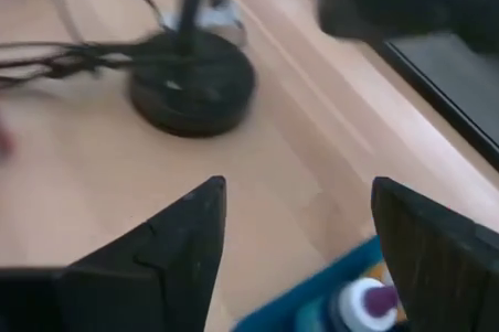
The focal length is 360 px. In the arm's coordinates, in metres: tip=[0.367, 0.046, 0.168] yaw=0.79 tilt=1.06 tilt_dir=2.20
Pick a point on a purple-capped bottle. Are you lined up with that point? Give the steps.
Purple-capped bottle: at (369, 302)
Where the gripper would land, going straight down: (213, 320)
Offset right in the image ≈ 0.070 m
Offset up in the image ≈ -0.005 m (measured in the arm's xy plane; from this camera angle, the point appears above the landing spot)
Image right, in the arm's axes = (cos(yaw), sin(yaw)) = (cos(0.79), sin(0.79)) = (0.704, 0.710)
Image up, in the arm's axes = (-sin(yaw), cos(yaw)) = (-0.710, 0.704)
Move = offset right × image right + offset up × image up = 0.070 × (0.704, 0.710) + (-0.005) × (-0.710, 0.704) = (0.053, 0.046) m
Target = tip + move = (0.367, 0.046) + (0.053, 0.046) = (0.420, 0.092) m
Distance to move = √(0.053² + 0.046²) = 0.070 m
Lined up (within 0.02 m)? 0.070 ≥ 0.02, so no
